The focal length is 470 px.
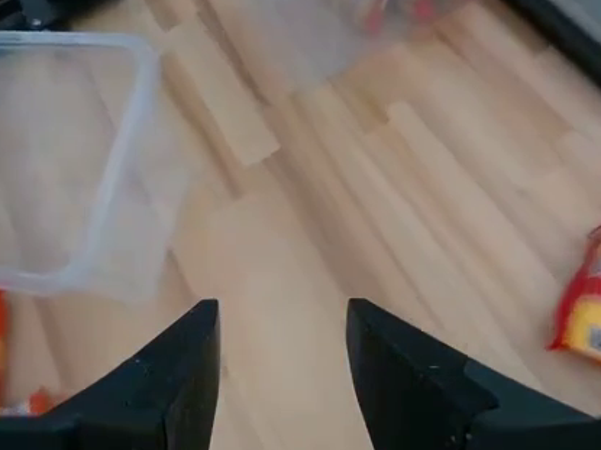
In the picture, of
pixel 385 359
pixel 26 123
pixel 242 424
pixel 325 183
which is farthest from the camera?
pixel 26 123

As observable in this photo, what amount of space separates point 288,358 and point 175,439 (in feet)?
1.06

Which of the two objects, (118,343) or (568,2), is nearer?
(118,343)

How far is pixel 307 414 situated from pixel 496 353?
0.15m

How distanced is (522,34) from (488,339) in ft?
0.94

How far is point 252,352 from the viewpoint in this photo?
0.38 m

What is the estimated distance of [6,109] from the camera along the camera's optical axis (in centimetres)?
50.4

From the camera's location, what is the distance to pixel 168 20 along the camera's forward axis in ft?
1.71

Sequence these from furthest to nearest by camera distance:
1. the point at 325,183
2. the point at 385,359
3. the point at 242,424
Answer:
the point at 325,183 → the point at 242,424 → the point at 385,359

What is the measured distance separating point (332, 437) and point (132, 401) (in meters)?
0.33

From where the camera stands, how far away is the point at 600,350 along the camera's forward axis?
0.34m

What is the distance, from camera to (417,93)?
452 mm

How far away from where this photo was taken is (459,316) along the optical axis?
0.38 m

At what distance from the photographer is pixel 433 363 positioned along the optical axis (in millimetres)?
75

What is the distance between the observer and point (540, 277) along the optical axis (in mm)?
380

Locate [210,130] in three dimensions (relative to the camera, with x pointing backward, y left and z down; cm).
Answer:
(-46.2, 9.0, -9.4)

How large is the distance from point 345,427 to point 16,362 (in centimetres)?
29.2

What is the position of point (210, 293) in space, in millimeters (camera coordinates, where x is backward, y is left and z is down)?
(-400, 78, 59)

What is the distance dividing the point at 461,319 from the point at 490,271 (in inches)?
1.78

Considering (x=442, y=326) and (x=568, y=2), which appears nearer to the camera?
(x=442, y=326)

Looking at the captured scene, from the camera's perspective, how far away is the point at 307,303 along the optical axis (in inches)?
15.33

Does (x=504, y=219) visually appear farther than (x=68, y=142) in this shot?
No

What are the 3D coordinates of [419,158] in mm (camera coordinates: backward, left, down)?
(-428, -102, -58)
